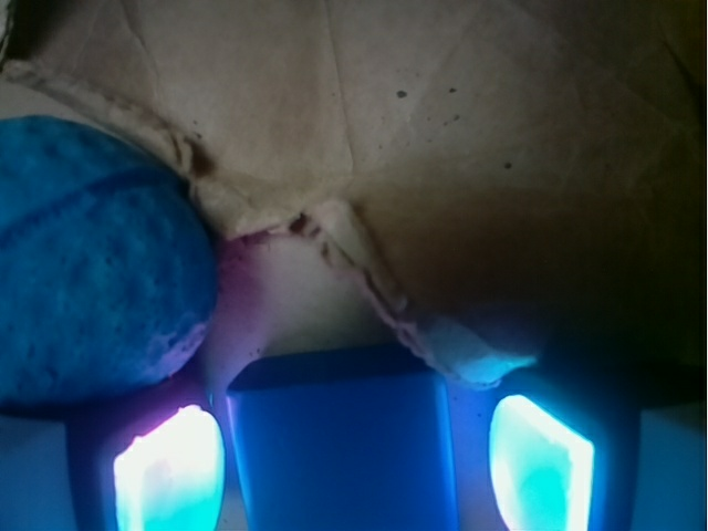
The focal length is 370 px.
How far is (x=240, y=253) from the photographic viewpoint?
6.1 centimetres

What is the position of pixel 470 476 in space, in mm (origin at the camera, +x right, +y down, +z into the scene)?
(26, 40, 68)

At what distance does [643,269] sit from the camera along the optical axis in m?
0.057

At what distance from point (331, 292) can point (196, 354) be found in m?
0.026

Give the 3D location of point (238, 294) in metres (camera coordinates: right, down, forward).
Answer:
(-0.016, 0.004, 0.061)

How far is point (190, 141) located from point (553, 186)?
5.7 cm

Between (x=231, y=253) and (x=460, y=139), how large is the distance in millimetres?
42

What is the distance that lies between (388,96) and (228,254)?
0.037m

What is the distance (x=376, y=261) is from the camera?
0.170 ft

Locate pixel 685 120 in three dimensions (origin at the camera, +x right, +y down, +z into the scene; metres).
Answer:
(0.061, -0.026, 0.056)

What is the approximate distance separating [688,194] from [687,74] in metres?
0.021

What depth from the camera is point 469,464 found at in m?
0.068

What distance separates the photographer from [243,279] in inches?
2.41

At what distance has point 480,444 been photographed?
2.65 inches

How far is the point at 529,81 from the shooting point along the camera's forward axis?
0.058 m

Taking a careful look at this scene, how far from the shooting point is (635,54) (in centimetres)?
5.6

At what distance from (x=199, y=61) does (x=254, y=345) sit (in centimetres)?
4.5

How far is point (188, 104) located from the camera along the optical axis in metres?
0.052
